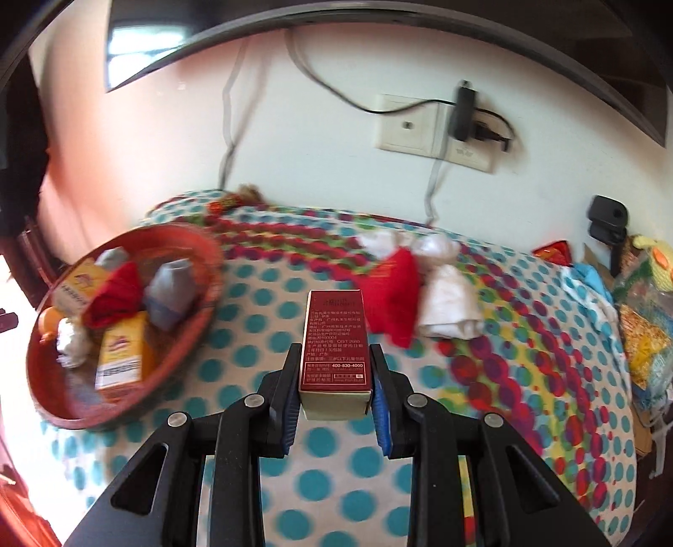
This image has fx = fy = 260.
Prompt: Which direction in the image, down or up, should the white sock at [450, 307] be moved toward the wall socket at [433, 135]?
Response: Up

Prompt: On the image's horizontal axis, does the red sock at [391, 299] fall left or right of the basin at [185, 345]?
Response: Right

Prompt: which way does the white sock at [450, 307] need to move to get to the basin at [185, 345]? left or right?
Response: Left

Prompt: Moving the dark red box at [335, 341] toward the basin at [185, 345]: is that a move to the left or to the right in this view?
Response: Left

